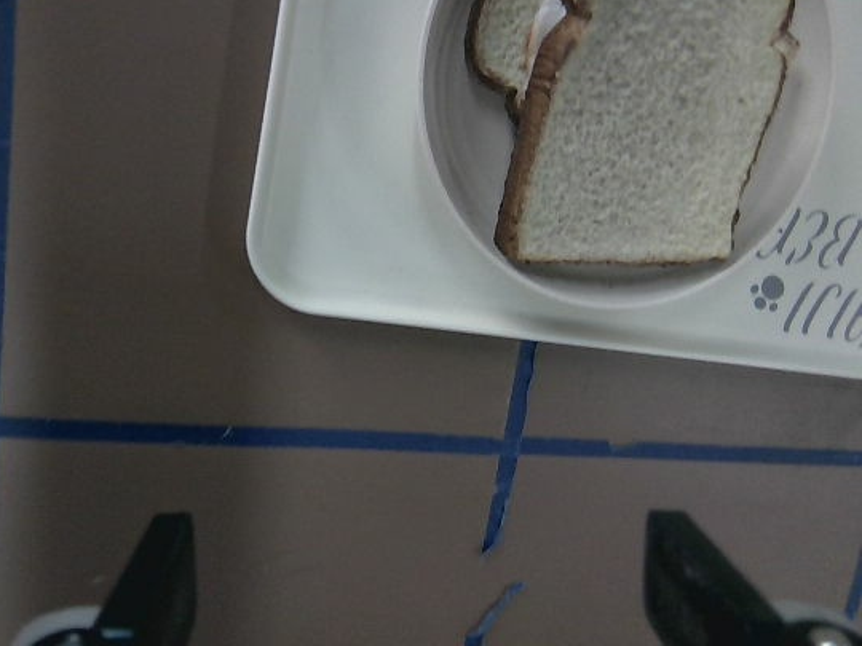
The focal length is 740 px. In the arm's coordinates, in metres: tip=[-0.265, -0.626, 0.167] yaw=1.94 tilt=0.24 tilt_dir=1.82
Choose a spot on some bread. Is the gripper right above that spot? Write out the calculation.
Bread: at (655, 91)
Spot straight below the gripper: (291, 341)
Offset right in the image: about 0.144 m
Offset up in the image: about 0.105 m
Image right, in the arm's axes = (cos(yaw), sin(yaw)) = (cos(1.94), sin(1.94)) = (-0.361, 0.933)
Image up, in the arm's axes = (-sin(yaw), cos(yaw)) = (-0.933, -0.361)
Move = offset right * image right + offset up * image up = 0.144 * (-0.361, 0.933) + 0.105 * (-0.933, -0.361) = (-0.150, 0.096) m
Target = tip + move = (-0.265, -0.626) + (-0.150, 0.096) = (-0.415, -0.530) m
Distance to move = sqrt((-0.150)^2 + 0.096^2) = 0.178 m
Lined up (within 0.02 m)? 0.178 >= 0.02, so no
